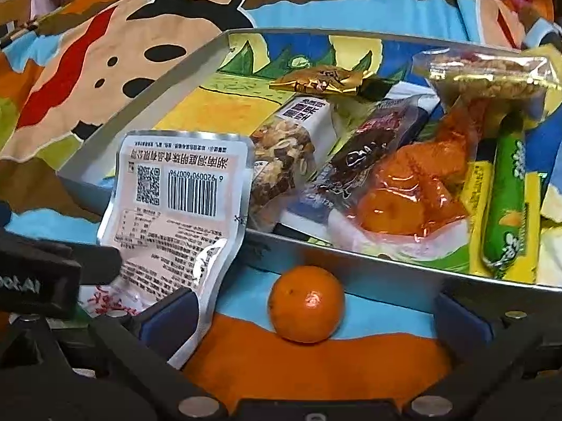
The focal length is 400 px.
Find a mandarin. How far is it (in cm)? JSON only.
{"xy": [305, 303], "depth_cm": 15.8}
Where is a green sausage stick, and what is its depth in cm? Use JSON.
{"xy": [505, 196], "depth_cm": 17.6}
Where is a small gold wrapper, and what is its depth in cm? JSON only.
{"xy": [320, 79], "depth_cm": 27.2}
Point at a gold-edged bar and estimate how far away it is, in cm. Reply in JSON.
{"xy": [486, 77], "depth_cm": 19.5}
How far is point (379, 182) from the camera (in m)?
0.20
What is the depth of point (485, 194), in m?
0.19
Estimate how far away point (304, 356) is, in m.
0.15
